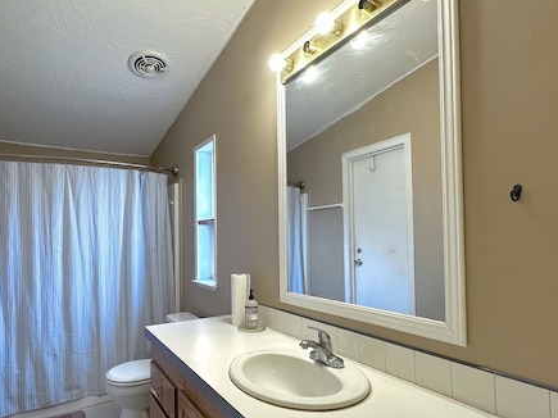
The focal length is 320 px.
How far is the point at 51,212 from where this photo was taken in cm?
218

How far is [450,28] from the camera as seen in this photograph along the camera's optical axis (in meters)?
0.96

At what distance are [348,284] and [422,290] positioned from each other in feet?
0.93

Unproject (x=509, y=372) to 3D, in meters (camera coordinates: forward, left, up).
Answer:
(0.80, -0.53, -0.39)

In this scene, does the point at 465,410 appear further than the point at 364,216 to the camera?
No

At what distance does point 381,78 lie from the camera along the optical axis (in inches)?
47.2

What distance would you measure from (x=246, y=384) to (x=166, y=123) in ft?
8.14

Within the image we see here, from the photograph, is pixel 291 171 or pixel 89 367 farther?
pixel 89 367

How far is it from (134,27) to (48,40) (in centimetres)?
51

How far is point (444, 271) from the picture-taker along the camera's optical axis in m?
0.93

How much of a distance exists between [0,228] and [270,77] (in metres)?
2.07

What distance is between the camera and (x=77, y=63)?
6.43ft

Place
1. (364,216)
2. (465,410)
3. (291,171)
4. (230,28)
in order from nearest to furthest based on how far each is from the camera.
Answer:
(465,410) < (364,216) < (291,171) < (230,28)

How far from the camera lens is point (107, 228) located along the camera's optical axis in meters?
2.40

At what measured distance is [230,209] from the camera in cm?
196

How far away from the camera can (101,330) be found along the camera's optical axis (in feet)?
7.42

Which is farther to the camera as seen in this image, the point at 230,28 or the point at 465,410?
the point at 230,28

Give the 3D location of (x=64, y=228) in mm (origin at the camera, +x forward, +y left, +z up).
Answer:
(2221, 1627, -154)

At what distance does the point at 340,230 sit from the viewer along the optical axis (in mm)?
1300

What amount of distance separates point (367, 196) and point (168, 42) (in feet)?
5.18

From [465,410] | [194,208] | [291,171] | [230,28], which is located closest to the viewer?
[465,410]

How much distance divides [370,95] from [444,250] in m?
0.61

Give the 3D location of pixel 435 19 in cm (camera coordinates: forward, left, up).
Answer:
(101, -43, 53)
